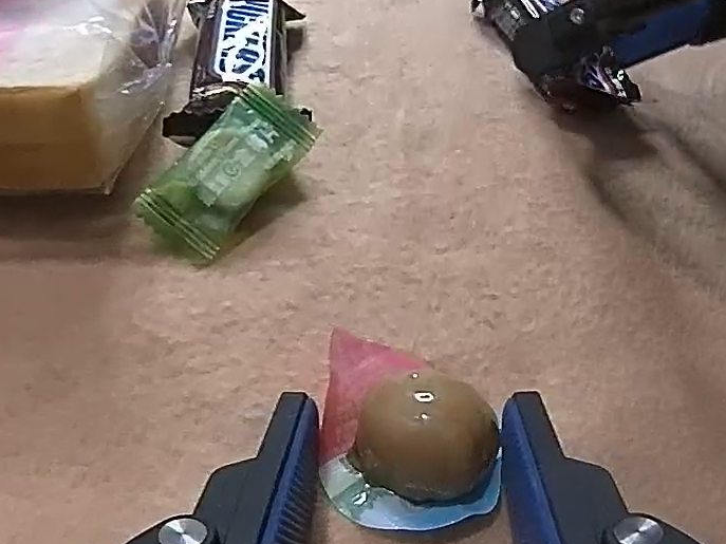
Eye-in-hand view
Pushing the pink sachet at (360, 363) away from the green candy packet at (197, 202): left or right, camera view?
Right
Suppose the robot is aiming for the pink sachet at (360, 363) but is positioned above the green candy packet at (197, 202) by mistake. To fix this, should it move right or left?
Right
